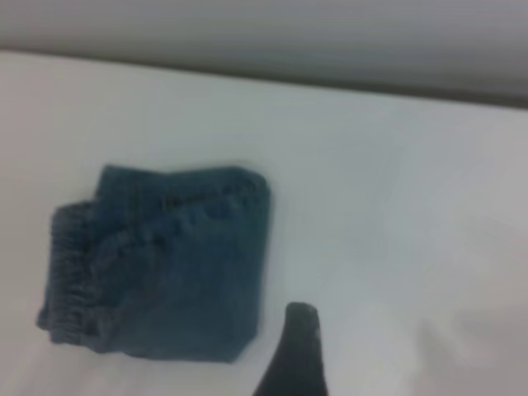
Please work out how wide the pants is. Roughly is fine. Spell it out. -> twenty-five centimetres
